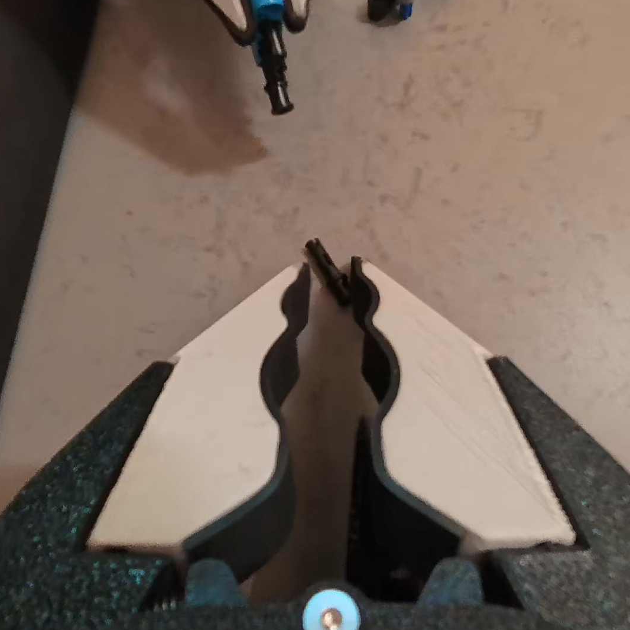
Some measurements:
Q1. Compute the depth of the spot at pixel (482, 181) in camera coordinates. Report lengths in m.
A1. approximately 0.156 meters

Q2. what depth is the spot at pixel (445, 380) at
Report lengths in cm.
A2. approximately 8.9 centimeters

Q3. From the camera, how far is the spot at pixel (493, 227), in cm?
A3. approximately 15.2 centimeters

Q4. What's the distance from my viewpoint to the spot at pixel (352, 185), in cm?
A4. approximately 16.2 centimeters

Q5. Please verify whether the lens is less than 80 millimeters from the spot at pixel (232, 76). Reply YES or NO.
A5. NO

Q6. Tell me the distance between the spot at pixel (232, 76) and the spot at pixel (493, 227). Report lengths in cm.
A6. approximately 11.0 centimeters

